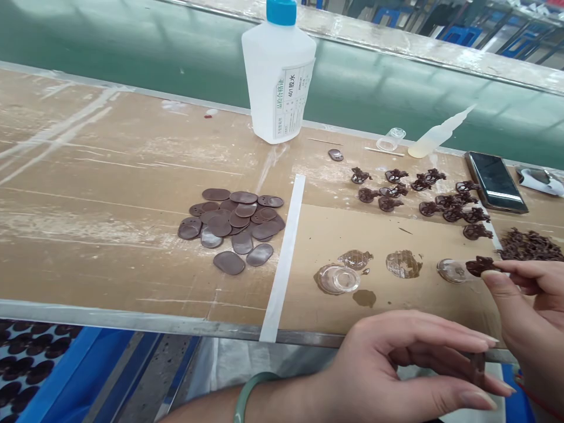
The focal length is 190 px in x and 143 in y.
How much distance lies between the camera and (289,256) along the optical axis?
0.711 ft

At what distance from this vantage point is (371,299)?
19.4 cm

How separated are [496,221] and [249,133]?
0.452 meters

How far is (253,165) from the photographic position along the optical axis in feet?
0.947

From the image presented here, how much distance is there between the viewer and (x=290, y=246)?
0.223 metres

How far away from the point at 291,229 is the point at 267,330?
0.135 m

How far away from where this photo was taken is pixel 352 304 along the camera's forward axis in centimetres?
19.1

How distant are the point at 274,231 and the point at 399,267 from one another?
0.539 feet

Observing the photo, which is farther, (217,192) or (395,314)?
(217,192)

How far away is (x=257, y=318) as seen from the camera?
0.188m

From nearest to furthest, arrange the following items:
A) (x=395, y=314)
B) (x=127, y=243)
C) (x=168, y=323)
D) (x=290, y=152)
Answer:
1. (x=395, y=314)
2. (x=168, y=323)
3. (x=127, y=243)
4. (x=290, y=152)

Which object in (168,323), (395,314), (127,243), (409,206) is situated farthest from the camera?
(409,206)

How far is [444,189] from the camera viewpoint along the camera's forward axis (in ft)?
0.939

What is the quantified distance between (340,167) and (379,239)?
6.51 inches

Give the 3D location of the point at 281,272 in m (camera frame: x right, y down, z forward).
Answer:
(0.001, 0.089, 0.208)

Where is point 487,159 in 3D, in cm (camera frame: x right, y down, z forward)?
(40.2, -13.6, 31.6)

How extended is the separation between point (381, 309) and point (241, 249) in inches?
6.94

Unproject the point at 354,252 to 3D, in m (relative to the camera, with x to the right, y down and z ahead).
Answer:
(0.089, 0.068, 0.219)

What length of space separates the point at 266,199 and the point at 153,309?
185 mm

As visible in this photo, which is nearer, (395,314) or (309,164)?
(395,314)

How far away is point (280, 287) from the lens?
0.659 ft

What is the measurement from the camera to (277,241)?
228 mm

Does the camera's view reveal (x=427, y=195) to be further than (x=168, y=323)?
Yes
